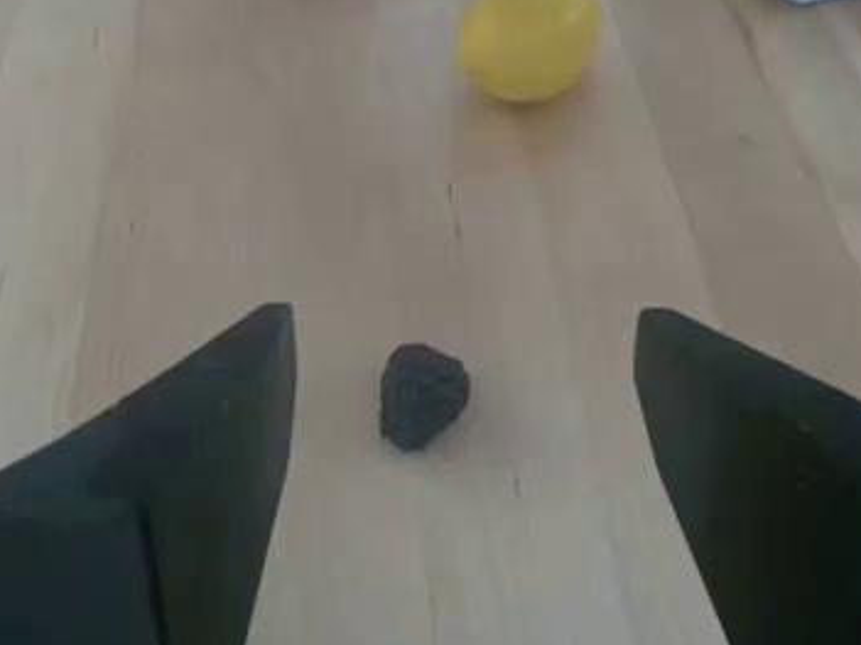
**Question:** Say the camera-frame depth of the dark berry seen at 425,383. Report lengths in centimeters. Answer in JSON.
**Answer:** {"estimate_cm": 20.9}

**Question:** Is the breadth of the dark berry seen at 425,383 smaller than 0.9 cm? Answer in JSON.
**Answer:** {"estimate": false}

